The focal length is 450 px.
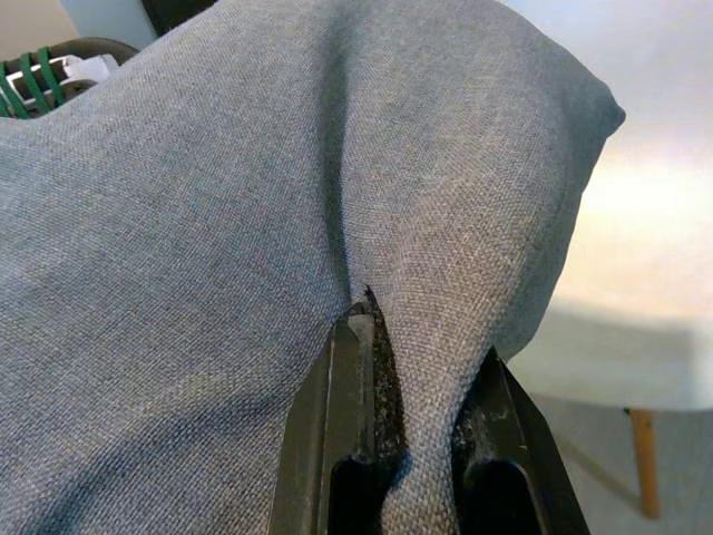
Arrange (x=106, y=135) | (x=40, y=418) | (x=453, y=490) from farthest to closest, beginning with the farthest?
(x=106, y=135)
(x=40, y=418)
(x=453, y=490)

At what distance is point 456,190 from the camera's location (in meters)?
0.10

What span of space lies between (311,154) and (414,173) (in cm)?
3.1

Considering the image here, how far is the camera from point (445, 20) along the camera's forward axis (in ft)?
0.49

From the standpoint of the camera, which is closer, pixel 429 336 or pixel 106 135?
pixel 429 336

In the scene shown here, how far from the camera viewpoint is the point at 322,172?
0.12 meters

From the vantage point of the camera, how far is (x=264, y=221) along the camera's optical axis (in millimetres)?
112

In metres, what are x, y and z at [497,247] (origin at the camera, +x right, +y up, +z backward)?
(0.025, 0.002, -0.080)

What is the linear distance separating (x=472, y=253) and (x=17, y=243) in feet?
0.34

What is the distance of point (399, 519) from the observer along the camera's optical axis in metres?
0.06

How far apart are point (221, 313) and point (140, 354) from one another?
0.02 meters

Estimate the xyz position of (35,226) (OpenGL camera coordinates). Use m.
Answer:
(-0.078, 0.008, -0.110)

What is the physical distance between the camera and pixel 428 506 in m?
0.06

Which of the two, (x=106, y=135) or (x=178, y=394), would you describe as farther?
(x=106, y=135)

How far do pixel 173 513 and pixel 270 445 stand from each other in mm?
19

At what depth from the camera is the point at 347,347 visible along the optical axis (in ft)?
0.25

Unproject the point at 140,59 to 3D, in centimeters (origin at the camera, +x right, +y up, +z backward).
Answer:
(-6.7, 6.3, -14.2)

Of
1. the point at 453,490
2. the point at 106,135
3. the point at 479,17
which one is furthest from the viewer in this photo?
the point at 479,17

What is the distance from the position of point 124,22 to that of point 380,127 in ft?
3.01

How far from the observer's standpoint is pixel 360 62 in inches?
5.45

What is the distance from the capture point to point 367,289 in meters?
0.10

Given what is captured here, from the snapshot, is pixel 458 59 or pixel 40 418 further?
pixel 458 59
